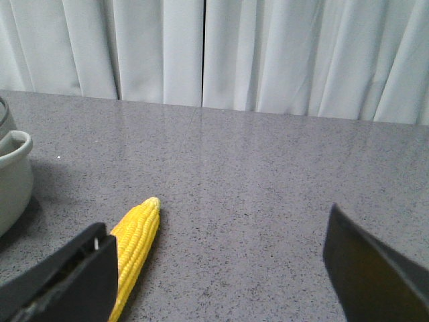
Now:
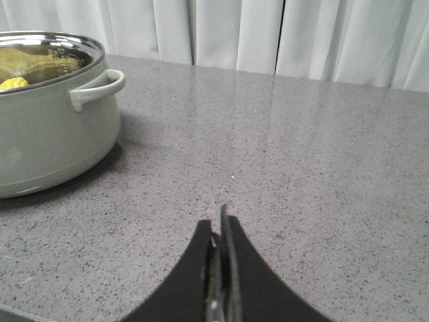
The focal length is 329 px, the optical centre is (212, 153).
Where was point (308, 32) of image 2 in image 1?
[229, 66]
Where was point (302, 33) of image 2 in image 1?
[223, 68]
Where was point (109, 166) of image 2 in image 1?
[22, 231]
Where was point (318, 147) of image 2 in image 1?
[243, 185]
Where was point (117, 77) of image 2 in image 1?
[23, 139]
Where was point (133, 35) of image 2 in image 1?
[50, 71]
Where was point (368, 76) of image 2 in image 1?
[287, 105]
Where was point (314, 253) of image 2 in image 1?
[239, 308]
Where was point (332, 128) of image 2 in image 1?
[256, 162]
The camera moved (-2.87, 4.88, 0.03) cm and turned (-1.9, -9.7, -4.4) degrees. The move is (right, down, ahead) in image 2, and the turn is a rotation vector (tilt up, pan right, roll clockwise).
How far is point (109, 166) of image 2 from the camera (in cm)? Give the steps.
Same point in image 1: (22, 231)
Lens distortion: small
Without the rotation = (22, 231) rotated by (1.9, 9.7, 4.4) degrees = (87, 202)
Disparity in y = 202 − 166 = 36 px
Pixels from centre = 202 − 153 = 49 px
Depth = (focal length × move down − pixels from centre × move ahead) / disparity = (329 × 4.88 − 49 × 0.03) / 36 = (1605.52 − 1.47) / 36 = 1604.05 / 36 = 44.6 cm
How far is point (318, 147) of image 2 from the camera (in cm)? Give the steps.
Same point in image 1: (243, 185)
Lens distortion: small
Without the rotation = (243, 185) rotated by (1.9, 9.7, 4.4) degrees = (298, 179)
Disparity in y = 179 − 147 = 32 px
Pixels from centre = 179 − 153 = 26 px
Depth = (focal length × move down − pixels from centre × move ahead) / disparity = (329 × 4.88 − 26 × 0.03) / 32 = (1605.52 − 0.78) / 32 = 1604.74 / 32 = 50.1 cm
